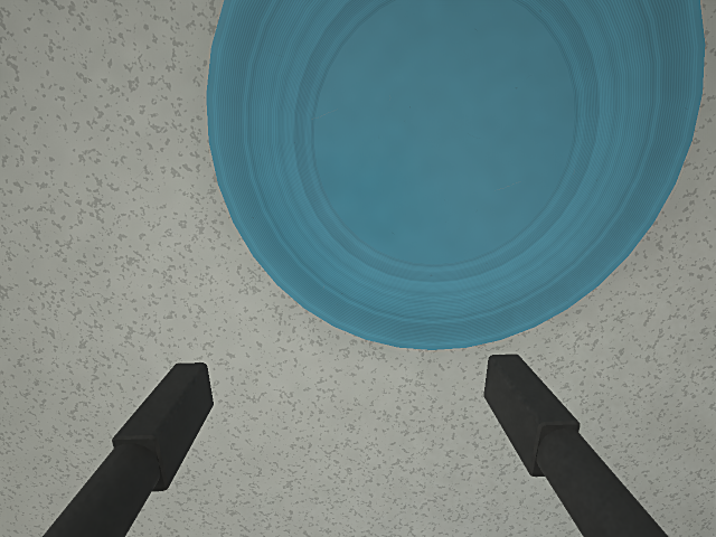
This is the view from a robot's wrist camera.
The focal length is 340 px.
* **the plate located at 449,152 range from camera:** 18.0 centimetres
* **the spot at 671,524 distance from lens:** 27.6 centimetres
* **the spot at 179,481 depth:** 26.6 centimetres
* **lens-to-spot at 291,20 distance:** 15.5 centimetres
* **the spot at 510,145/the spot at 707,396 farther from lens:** the spot at 707,396
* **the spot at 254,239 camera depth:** 18.4 centimetres
